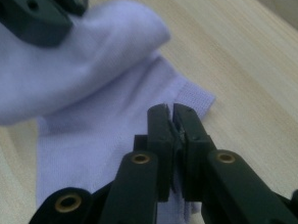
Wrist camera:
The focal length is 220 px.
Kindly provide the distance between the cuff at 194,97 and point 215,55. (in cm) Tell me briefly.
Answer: The actual distance between the cuff at 194,97 and point 215,55 is close to 4.2 cm.
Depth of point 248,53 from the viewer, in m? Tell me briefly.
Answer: Looking through the camera, point 248,53 is about 0.136 m away.
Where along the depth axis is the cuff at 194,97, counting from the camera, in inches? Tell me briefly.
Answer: The distance from the camera to the cuff at 194,97 is 4.4 in.
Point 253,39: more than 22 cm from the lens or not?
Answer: no
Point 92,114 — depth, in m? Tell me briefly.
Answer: Seen from the camera, point 92,114 lies at a depth of 0.114 m.
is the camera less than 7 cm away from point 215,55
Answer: no
